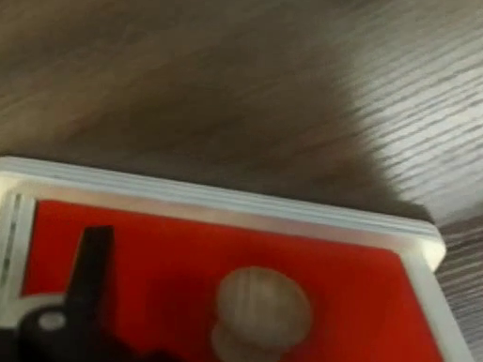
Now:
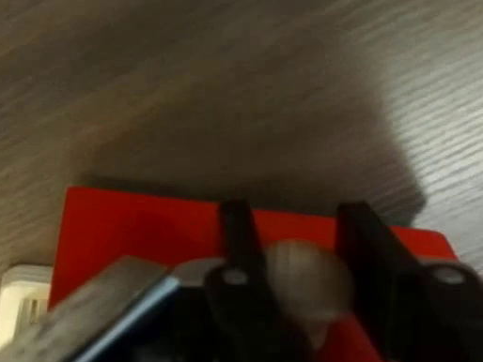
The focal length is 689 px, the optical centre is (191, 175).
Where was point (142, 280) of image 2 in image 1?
moved
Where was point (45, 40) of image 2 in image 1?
out of view
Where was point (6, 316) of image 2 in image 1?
out of view
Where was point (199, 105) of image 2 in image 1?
out of view
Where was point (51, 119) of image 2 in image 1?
out of view
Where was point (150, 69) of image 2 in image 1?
out of view
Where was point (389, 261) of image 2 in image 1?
on the gripper
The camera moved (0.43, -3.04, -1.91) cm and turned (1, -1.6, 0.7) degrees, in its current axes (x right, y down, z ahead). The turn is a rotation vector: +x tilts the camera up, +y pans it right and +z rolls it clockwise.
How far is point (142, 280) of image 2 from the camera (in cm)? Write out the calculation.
Same point in image 1: it moved, so can't triangulate
Depth ≈ 12.4 cm
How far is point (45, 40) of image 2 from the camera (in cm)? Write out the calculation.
Same point in image 1: out of view, so can't triangulate
Depth ≈ 17.4 cm
